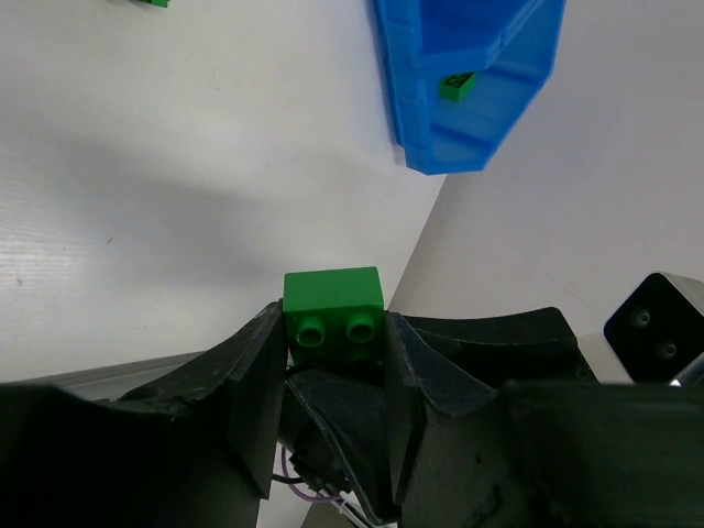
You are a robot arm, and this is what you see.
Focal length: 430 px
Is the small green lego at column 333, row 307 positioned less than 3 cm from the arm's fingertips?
Yes
